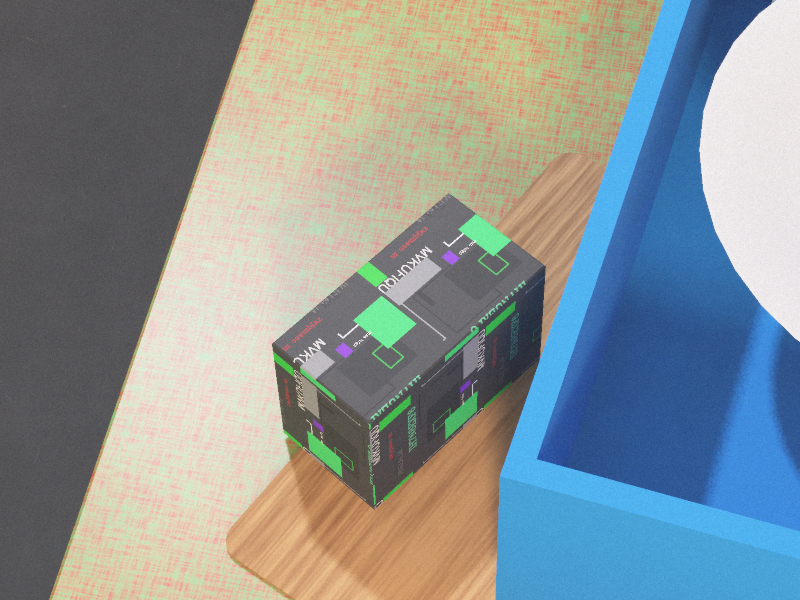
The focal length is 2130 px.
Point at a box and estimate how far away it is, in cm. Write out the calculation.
Pixel: (410, 349)
Edges: (301, 446), (519, 246)
Size in the image = sqrt((519 - 301)^2 + (446 - 246)^2) = 296 px
Real size ≈ 14.0 cm
Distance = focal length * real size / size in the image = 2130 * 14.0 / 296 = 100.7 cm
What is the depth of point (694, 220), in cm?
107.7
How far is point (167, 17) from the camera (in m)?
2.054
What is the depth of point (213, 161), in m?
1.111
